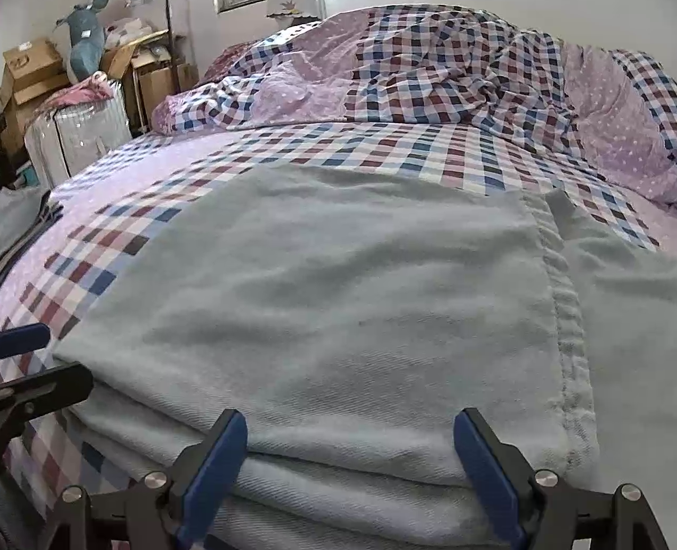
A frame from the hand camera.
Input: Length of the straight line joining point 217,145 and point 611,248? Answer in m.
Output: I get 0.635 m.
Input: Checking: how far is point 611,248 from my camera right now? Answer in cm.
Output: 20.6 cm.
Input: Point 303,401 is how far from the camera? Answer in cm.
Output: Its depth is about 12.9 cm.
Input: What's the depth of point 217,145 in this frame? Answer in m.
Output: 0.573 m or so.
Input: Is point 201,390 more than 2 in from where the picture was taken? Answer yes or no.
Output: yes
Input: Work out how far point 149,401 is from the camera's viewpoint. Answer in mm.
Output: Maybe 125 mm.
